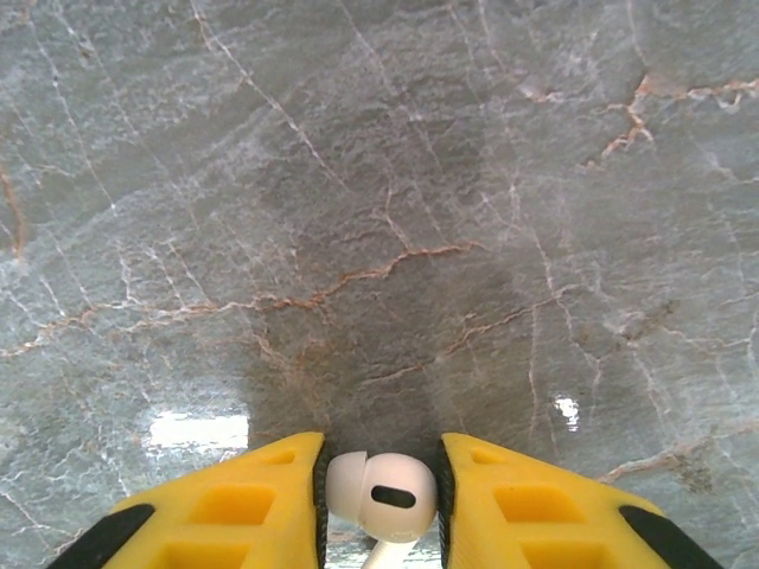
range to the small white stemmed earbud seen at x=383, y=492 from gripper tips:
9 millimeters
